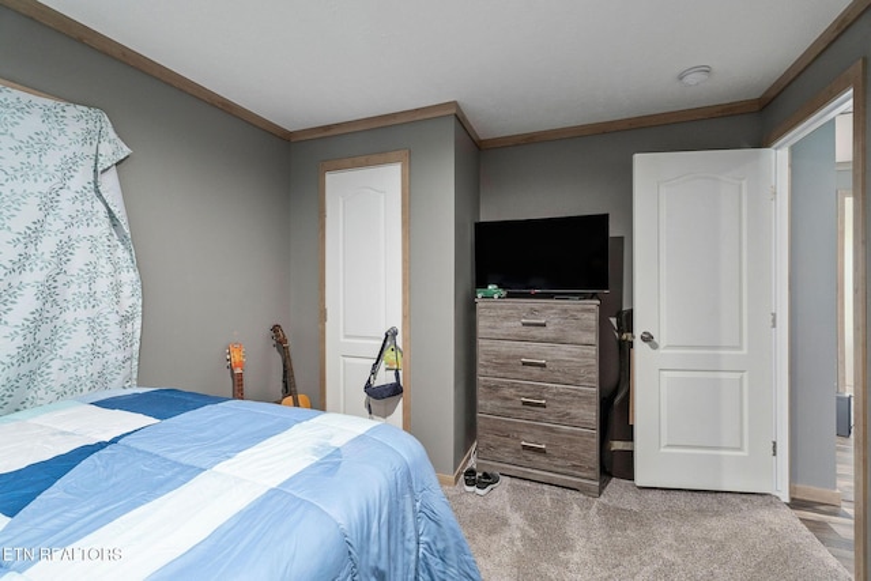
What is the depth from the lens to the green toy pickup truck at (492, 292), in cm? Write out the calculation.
Edges: (475, 291), (506, 291)
Actual span across the view ≈ 22.0 cm
Span in the image = 506 − 475 = 31 px
Focal length ≈ 380 px
Depth = focal length × actual span ÷ span in the image = 380 × 22.0 ÷ 31 = 269.7 cm
